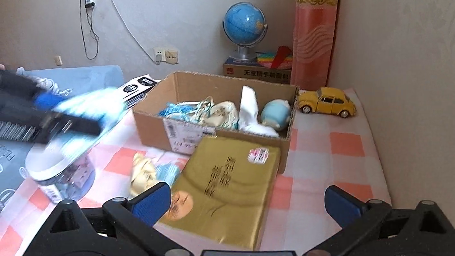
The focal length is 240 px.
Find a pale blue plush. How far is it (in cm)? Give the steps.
Position in the image: (276, 113)
Edges: (264, 107), (289, 119)
Apparent size = sqrt((289 - 264)^2 + (119 - 107)^2) = 28 px
Physical size: about 4.3 cm
Distance = focal length * physical size / apparent size = 240 * 4.3 / 28 = 36.9 cm
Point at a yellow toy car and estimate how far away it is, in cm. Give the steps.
Position in the image: (328, 101)
Edges: (326, 114), (329, 87)
Apparent size = sqrt((329 - 326)^2 + (114 - 87)^2) = 27 px
Physical size: about 5.2 cm
Distance = focal length * physical size / apparent size = 240 * 5.2 / 27 = 46.2 cm
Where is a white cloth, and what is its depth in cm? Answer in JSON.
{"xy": [249, 106], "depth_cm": 31.2}
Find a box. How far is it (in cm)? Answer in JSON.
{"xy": [180, 85], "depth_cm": 43.3}
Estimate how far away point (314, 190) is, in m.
0.29
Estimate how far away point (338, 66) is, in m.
0.73
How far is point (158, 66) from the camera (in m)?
1.44
